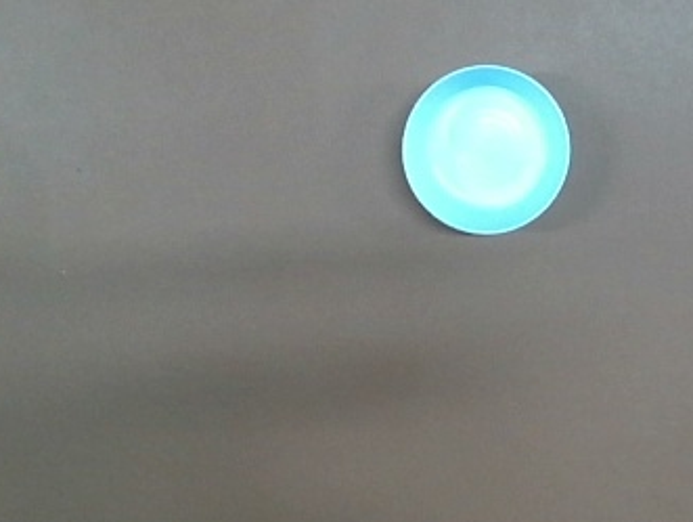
**Question:** what is distance of the spot at (47, 95) to the camera
[cm] Just the number.
**Answer:** 67

**Question:** Quick check: how far is the spot at (47, 95) from the spot at (476, 42) in cm? Just the number.
**Answer:** 33

**Question:** If you stretched a string from the spot at (164, 261) straight to the spot at (135, 361), how long would it be in cm? Just the number.
**Answer:** 9

**Question:** What's the distance to the spot at (164, 261) from the camera position in cm? Just the number.
**Answer:** 67

